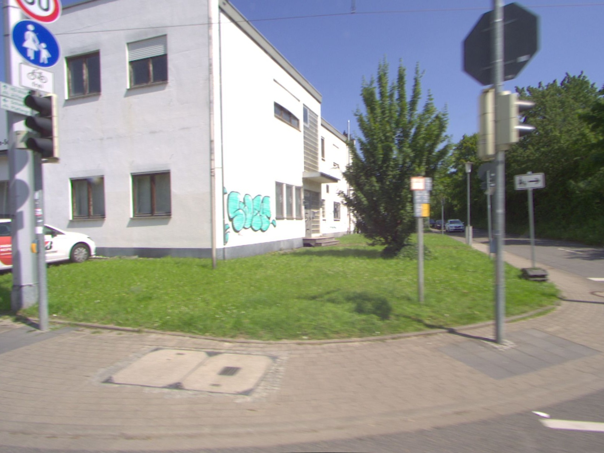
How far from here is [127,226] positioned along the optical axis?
43.3ft

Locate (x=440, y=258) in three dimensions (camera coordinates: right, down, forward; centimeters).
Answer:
(454, 100, 1188)

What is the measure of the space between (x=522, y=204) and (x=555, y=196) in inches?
319

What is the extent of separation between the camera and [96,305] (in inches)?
241

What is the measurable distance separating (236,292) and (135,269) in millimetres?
3361

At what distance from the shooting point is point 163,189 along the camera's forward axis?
1313 cm

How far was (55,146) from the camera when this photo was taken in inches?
206

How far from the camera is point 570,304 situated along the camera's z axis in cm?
638

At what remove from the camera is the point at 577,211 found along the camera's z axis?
26877mm

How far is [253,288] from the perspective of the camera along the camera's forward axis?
7.10 m

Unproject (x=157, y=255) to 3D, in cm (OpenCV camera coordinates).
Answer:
(-484, 94, 1275)

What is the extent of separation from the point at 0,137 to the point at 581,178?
3392 cm

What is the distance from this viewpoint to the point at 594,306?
251 inches

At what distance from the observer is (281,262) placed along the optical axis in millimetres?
10451

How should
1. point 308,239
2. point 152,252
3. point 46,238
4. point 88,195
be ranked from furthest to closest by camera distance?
point 308,239 > point 88,195 > point 152,252 > point 46,238

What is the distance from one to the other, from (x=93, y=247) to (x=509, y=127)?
12.1 meters

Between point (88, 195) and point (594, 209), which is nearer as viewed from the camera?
point (88, 195)

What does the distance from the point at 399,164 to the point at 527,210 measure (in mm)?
32580

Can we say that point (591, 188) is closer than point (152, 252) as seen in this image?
No

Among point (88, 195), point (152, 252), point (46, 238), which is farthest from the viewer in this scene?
point (88, 195)

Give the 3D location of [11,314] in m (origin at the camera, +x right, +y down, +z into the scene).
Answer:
(-4.63, 1.36, 6.19)

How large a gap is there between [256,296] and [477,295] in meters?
3.92

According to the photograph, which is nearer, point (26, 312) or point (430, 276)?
point (26, 312)
